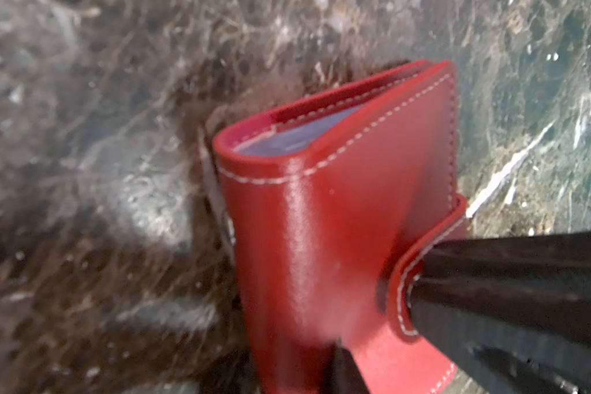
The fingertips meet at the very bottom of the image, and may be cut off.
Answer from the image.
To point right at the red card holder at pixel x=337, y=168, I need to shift 0.9cm to the right and 5.2cm up.
